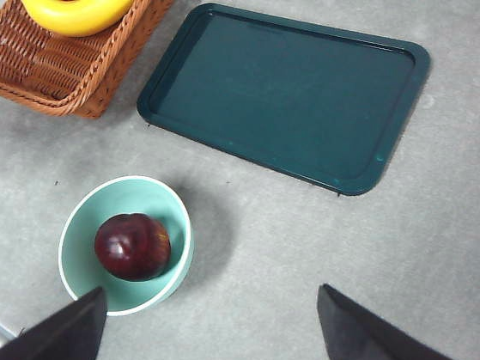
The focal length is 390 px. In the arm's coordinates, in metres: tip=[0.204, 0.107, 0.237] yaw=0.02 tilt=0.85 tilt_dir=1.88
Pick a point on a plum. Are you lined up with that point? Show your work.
Plum: pixel (132, 246)
Going straight down, the gripper lands at: (295, 350)
Gap right in the picture ≈ -0.116 m
Gap up in the picture ≈ 0.077 m
Picture right, in the arm's axes = (cos(yaw), sin(yaw)) = (cos(0.02), sin(0.02)) = (1.000, 0.020)
Picture up, in the arm's axes = (-sin(yaw), cos(yaw)) = (-0.020, 1.000)
Move = gap right · picture right + gap up · picture up = -0.116 · (1.000, 0.020) + 0.077 · (-0.020, 1.000) = (-0.118, 0.075) m
Goal = tip + move = (0.204, 0.107) + (-0.118, 0.075) = (0.086, 0.182) m
Length of the move = √((-0.118)² + 0.075²) = 0.140 m
Lined up (within 0.02 m)? 0.140 ≥ 0.02, so no
